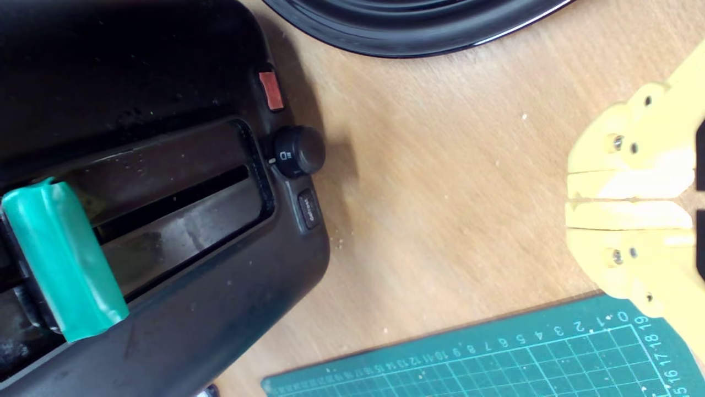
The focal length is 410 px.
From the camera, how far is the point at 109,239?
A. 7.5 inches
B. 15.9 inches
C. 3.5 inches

A

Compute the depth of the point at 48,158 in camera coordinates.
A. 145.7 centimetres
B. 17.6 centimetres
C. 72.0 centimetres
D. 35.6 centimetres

B

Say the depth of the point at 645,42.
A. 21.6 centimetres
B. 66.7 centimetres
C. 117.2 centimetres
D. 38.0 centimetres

A

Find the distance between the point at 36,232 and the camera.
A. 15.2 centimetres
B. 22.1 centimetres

A

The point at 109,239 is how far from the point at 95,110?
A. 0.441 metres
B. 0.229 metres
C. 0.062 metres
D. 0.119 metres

C

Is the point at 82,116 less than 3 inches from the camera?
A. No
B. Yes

A

